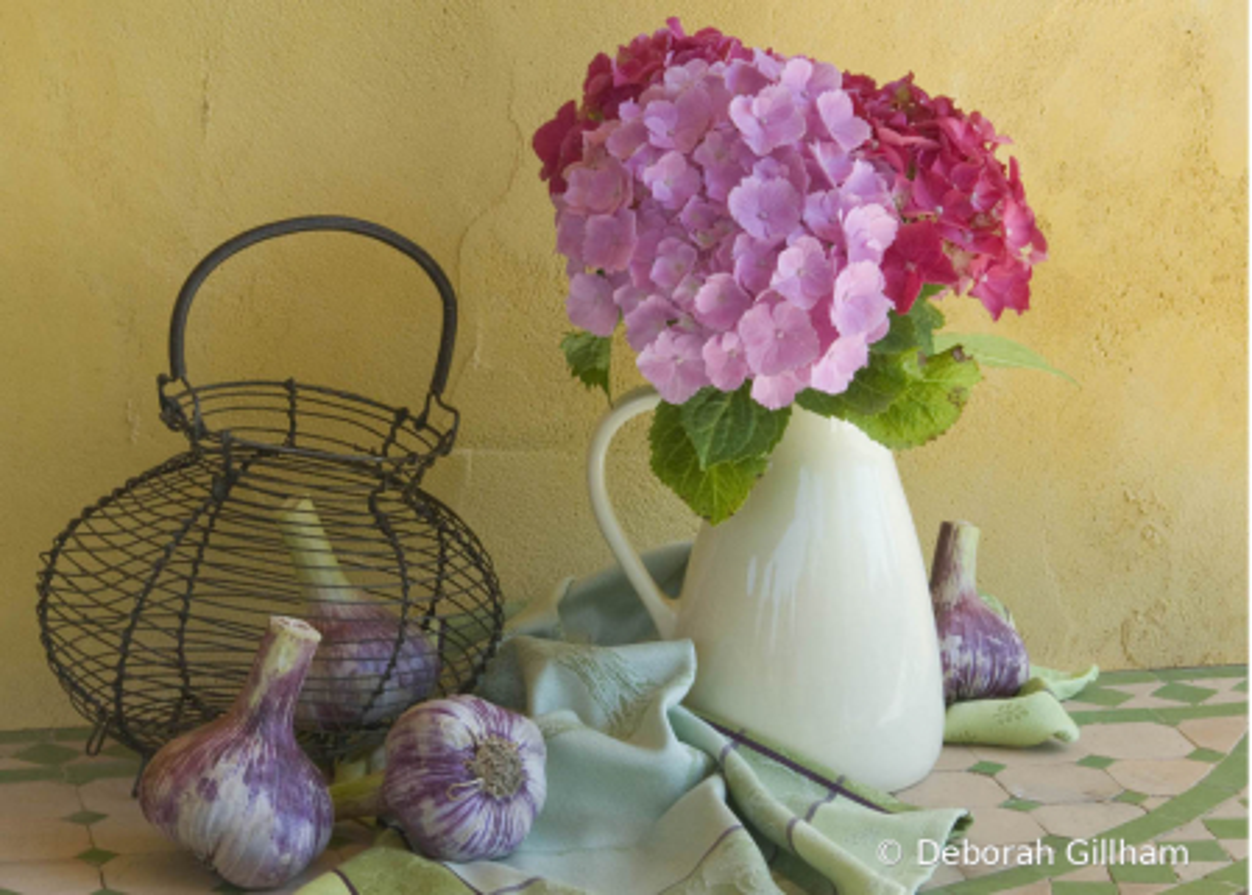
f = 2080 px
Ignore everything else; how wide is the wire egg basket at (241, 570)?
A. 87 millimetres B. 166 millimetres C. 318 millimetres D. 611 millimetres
B
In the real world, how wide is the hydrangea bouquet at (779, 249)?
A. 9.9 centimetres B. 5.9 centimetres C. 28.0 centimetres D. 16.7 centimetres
D
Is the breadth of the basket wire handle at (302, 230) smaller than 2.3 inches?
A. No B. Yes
A
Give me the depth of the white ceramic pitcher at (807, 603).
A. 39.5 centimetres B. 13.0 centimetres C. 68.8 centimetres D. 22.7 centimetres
C
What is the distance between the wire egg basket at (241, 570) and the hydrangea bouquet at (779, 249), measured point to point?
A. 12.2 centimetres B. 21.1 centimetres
B
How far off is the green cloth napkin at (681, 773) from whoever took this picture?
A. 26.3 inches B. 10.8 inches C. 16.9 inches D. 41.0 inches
A
